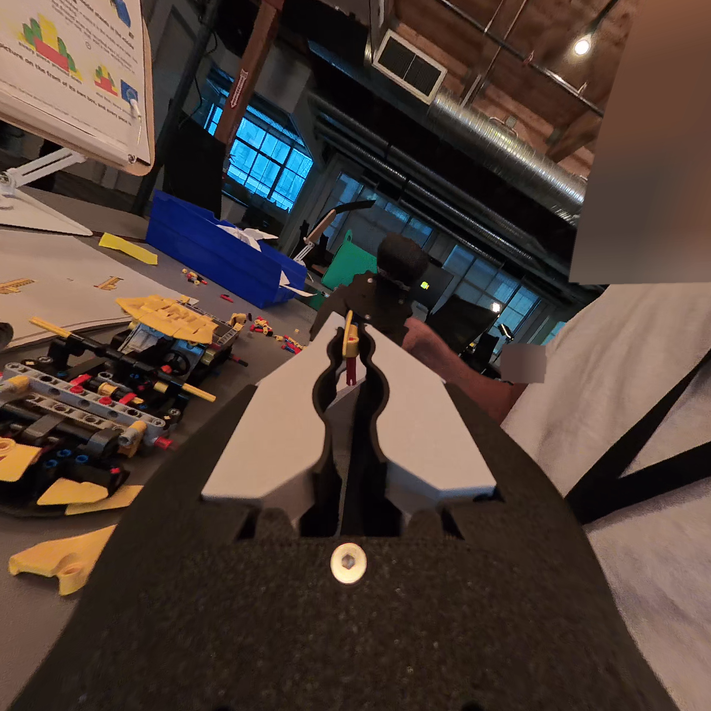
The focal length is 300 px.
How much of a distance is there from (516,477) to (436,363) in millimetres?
334

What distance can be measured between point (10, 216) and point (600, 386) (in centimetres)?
70.2

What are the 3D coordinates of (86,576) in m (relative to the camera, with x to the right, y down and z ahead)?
(-0.114, 0.093, 0.126)

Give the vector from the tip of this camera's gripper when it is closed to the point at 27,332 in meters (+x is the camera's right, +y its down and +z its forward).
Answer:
(-0.249, -0.003, 0.073)

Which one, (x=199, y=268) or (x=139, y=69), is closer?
(x=139, y=69)

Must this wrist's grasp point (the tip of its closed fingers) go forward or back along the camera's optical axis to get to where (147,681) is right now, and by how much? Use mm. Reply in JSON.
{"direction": "back", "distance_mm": 114}

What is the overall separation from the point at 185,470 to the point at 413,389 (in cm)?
6.5

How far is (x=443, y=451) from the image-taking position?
74 millimetres

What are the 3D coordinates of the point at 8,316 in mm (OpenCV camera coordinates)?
(-265, -30, 228)

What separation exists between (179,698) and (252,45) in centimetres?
527.6

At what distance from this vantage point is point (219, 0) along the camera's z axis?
63.4 centimetres

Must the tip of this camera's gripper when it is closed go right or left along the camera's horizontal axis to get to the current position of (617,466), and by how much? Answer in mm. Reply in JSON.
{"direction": "right", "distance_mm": 190}

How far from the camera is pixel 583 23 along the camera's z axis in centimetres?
242.6

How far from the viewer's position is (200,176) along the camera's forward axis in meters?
1.411

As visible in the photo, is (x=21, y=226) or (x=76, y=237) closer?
(x=21, y=226)

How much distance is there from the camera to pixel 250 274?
58.9cm

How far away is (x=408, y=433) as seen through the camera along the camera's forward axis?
78 millimetres

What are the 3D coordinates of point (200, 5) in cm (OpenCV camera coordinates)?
(-209.1, -471.9, 402.5)

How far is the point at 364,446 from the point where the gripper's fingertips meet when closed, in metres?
0.203

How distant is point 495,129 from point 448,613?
13.651ft

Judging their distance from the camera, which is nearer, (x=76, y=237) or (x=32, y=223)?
(x=32, y=223)

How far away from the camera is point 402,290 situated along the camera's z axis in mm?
324

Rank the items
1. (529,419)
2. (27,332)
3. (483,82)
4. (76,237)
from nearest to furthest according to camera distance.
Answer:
(27,332), (529,419), (76,237), (483,82)

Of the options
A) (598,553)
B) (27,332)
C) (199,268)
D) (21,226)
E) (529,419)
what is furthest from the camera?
(199,268)

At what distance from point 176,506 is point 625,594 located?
0.264 metres

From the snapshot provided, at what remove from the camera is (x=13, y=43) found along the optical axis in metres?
0.302

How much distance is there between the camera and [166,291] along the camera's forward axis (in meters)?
0.434
